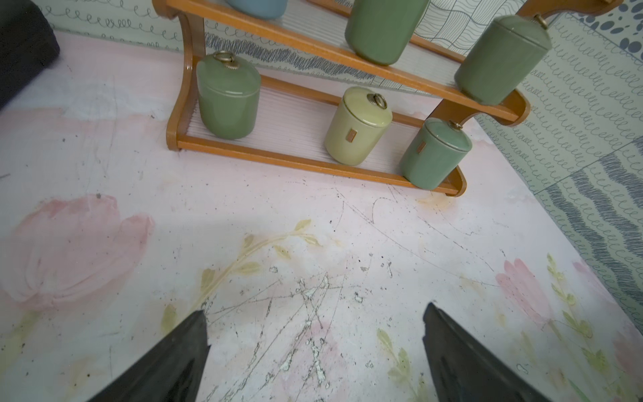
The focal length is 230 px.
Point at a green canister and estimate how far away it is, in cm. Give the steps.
Location: (228, 80)
Edge pixels: (198, 97), (259, 92)
Size in pixels = √((259 − 198)² + (97 − 92)²) = 61 px
Physical size ≈ 7.2 cm
Distance = focal length × physical size ÷ size in pixels = 230 × 7.2 ÷ 61 = 27.1 cm
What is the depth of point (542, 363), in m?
0.32
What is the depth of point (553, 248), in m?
0.47
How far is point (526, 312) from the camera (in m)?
0.36
